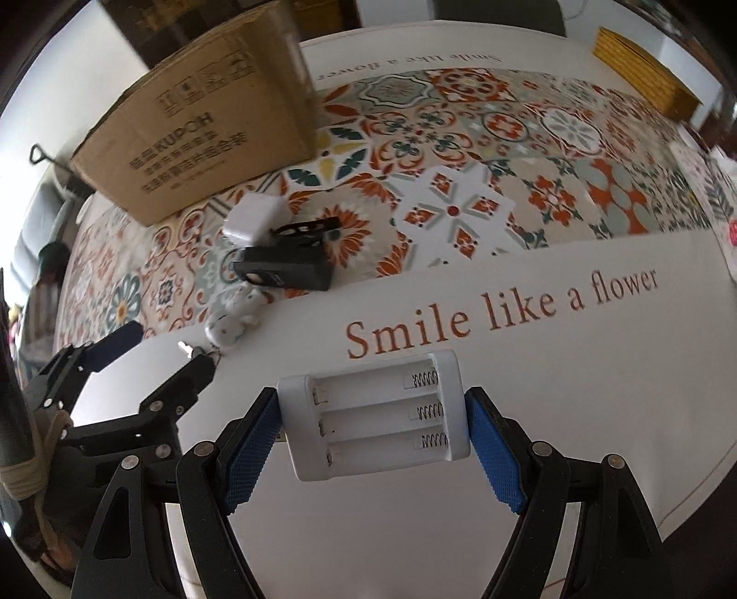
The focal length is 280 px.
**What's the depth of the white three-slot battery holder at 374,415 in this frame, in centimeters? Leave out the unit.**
10.9

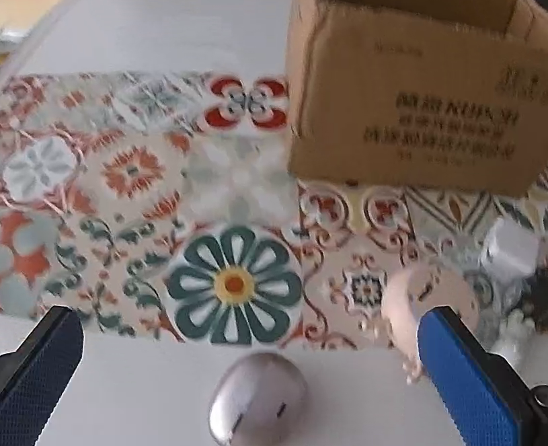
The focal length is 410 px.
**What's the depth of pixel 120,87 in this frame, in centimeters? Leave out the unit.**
39.6

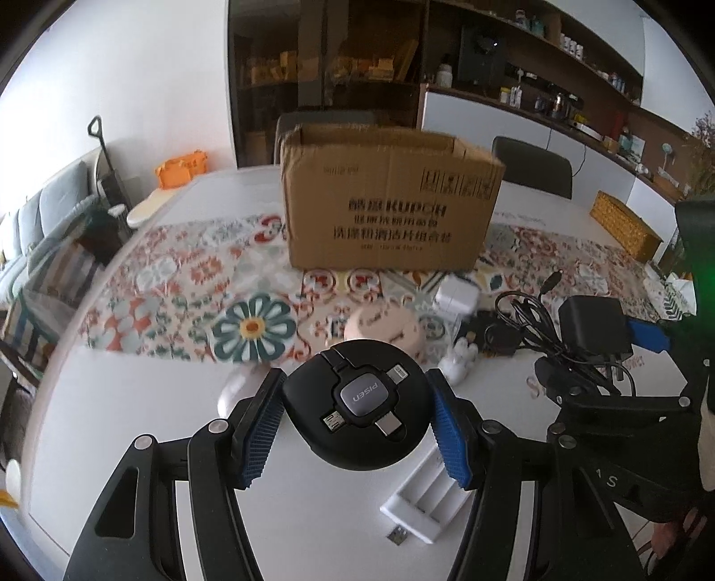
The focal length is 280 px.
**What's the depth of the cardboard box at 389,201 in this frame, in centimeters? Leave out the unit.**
26.9

